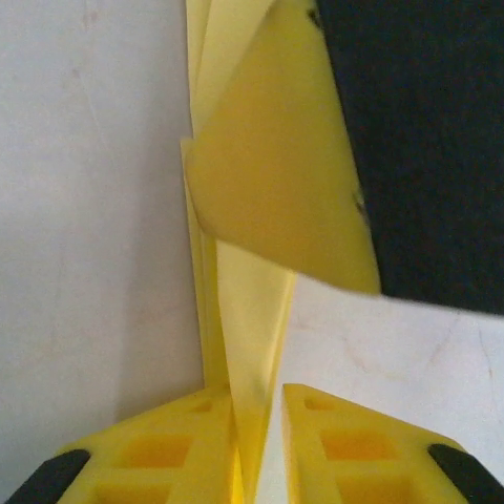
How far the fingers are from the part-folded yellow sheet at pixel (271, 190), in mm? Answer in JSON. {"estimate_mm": 59}
